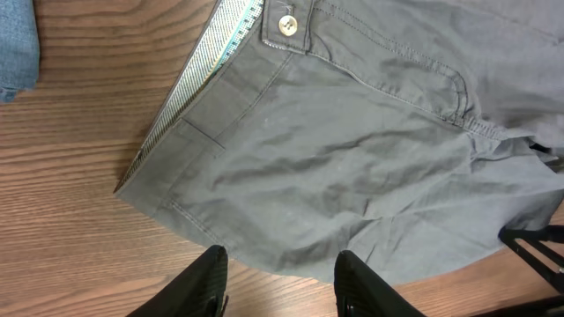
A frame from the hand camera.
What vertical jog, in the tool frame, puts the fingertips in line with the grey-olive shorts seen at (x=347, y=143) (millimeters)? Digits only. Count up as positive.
-44

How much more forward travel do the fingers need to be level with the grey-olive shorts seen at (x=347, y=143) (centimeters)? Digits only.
20.2

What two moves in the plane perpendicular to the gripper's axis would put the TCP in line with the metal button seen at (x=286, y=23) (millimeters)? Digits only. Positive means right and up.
4, 69

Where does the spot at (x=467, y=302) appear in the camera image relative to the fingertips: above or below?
below

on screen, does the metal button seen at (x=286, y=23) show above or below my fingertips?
above

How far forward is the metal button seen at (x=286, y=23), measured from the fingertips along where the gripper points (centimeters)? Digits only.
18.9

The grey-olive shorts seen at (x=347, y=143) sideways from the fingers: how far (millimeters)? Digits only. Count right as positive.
67

